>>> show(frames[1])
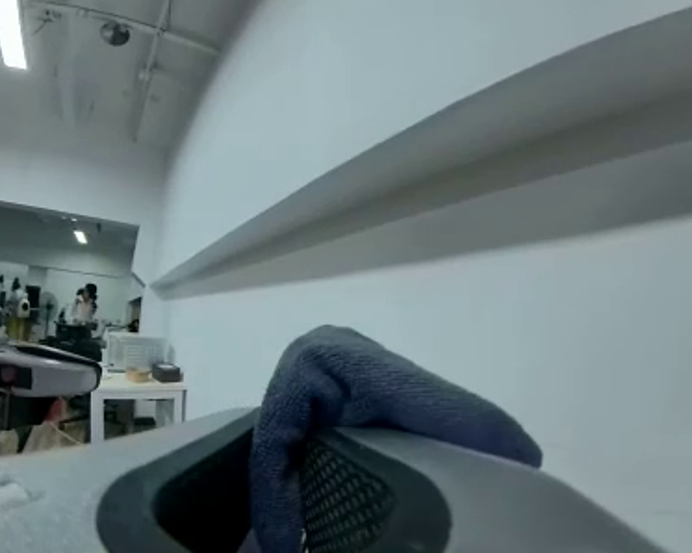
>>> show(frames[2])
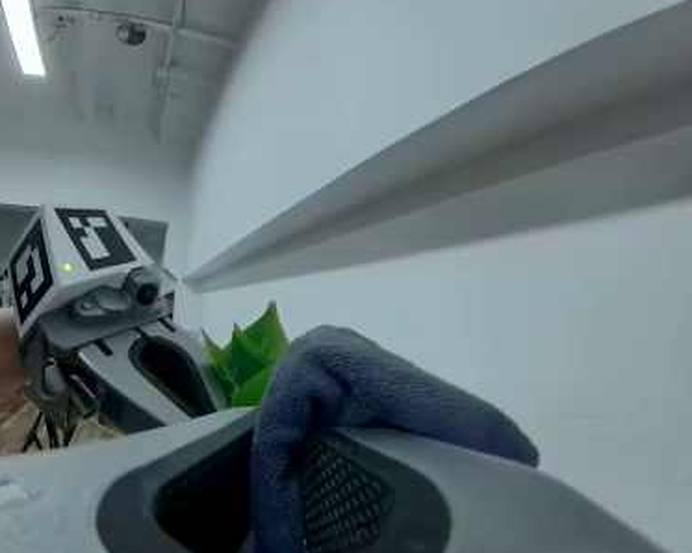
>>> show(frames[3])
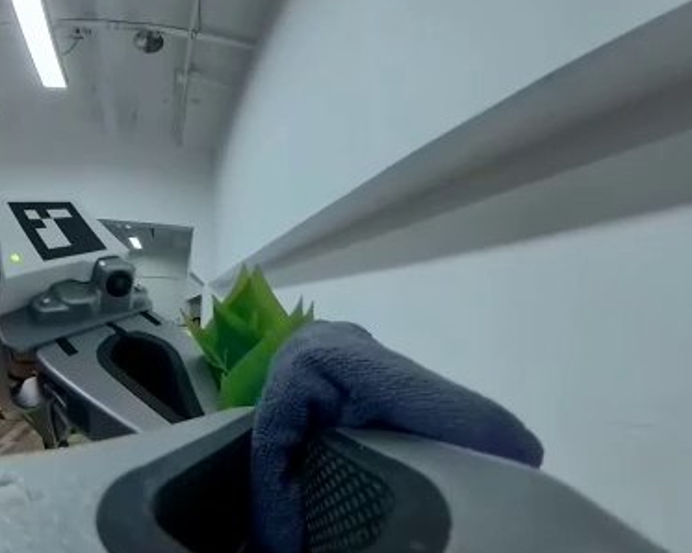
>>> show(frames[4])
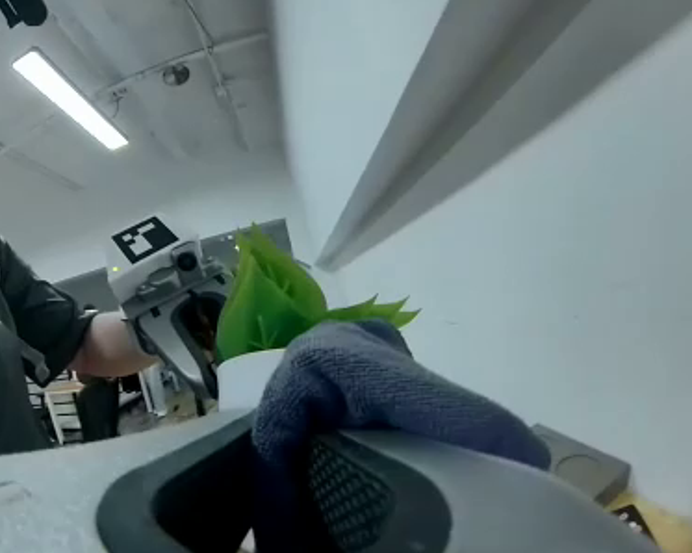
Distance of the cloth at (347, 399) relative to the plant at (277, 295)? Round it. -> 3 inches
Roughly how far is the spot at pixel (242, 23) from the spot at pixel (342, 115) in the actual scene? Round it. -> 61 inches
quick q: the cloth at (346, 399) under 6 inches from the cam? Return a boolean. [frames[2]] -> true
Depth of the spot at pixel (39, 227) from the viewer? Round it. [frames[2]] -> 4 inches
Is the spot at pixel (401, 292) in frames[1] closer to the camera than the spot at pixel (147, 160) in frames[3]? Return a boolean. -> true
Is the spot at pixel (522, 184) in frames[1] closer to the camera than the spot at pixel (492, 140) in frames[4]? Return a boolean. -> true
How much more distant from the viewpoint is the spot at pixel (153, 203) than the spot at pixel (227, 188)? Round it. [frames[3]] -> 16 inches
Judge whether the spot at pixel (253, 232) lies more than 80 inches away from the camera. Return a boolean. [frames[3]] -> false
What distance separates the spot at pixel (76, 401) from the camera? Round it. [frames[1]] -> 61 inches
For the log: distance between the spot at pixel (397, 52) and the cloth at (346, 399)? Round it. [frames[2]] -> 23 inches
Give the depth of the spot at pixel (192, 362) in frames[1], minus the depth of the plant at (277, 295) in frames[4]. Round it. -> 50 inches
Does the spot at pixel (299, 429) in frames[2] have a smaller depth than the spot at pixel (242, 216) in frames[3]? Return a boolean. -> true
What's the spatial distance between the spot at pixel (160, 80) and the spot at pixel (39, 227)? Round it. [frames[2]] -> 109 inches
